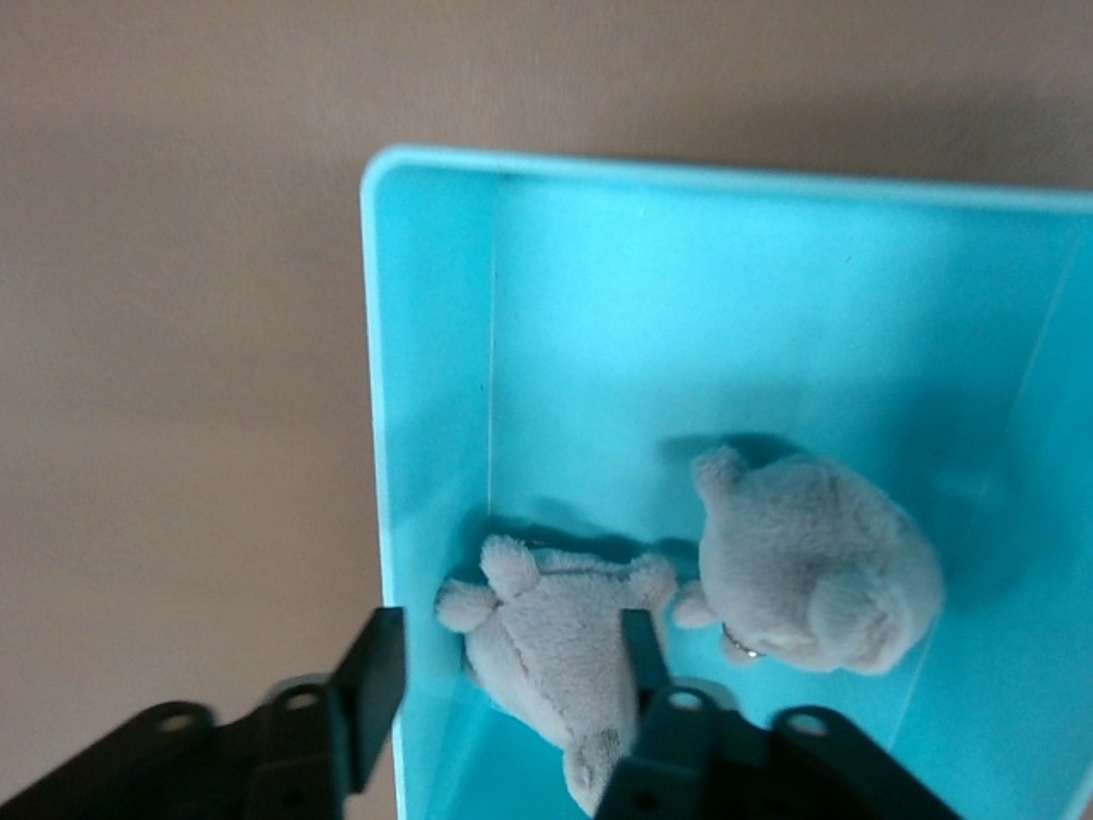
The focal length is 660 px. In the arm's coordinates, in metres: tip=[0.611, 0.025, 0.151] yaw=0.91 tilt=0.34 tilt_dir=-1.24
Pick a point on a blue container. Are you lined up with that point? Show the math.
Blue container: pixel (578, 316)
Going straight down, the gripper lands at: (591, 433)
Offset right in the picture ≈ -0.006 m
Offset up in the picture ≈ 0.055 m
Picture right, in the arm's axes = (cos(yaw), sin(yaw)) = (cos(0.91), sin(0.91)) = (0.614, 0.790)
Picture up, in the arm's axes = (-sin(yaw), cos(yaw)) = (-0.790, 0.614)
Move = offset right × picture right + offset up × picture up = -0.006 × (0.614, 0.790) + 0.055 × (-0.790, 0.614) = (-0.047, 0.029) m
Goal = tip + move = (0.611, 0.025) + (-0.047, 0.029) = (0.564, 0.054) m
Length of the move = √((-0.047)² + 0.029²) = 0.055 m
Lined up (within 0.02 m)? 0.055 ≥ 0.02, so no
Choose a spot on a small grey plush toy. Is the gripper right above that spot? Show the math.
Small grey plush toy: pixel (817, 573)
Going straight down, the gripper lands at: (591, 433)
Offset right in the picture ≈ 0.090 m
Offset up in the picture ≈ -0.019 m
Picture right, in the arm's axes = (cos(yaw), sin(yaw)) = (cos(0.91), sin(0.91)) = (0.614, 0.790)
Picture up, in the arm's axes = (-sin(yaw), cos(yaw)) = (-0.790, 0.614)
Move = offset right × picture right + offset up × picture up = 0.090 × (0.614, 0.790) + (-0.019) × (-0.790, 0.614) = (0.070, 0.059) m
Goal = tip + move = (0.611, 0.025) + (0.070, 0.059) = (0.681, 0.084) m
Length of the move = √(0.070² + 0.059²) = 0.092 m
Lined up (within 0.02 m)? 0.092 ≥ 0.02, so no
